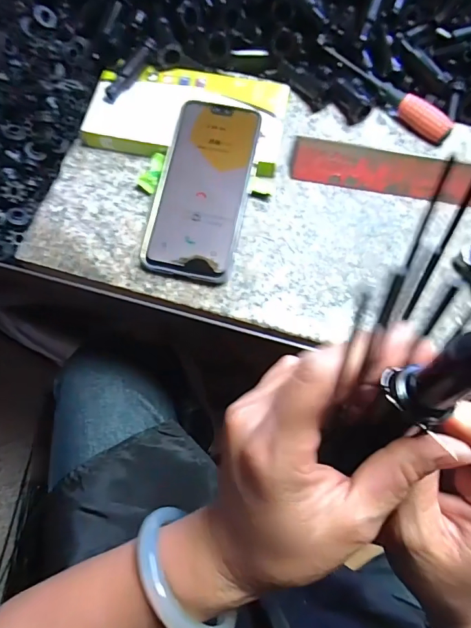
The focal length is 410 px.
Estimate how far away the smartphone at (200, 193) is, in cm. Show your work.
Opposite edges: (220, 105), (182, 277)
Actual span across the view ≈ 15.1 cm
Span in pixels = √((220 - 182)² + (277 - 105)²) = 176 px
Depth = focal length · actual span / span in pixels = 410 · 15.1 / 176 = 35.2 cm
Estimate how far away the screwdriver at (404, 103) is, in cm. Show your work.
Opposite edges: (322, 46), (453, 128)
Actual span across the view ≈ 14.8 cm
Span in pixels = √((453 - 322)² + (128 - 46)²) = 155 px
Depth = focal length · actual span / span in pixels = 410 · 14.8 / 155 = 39.1 cm
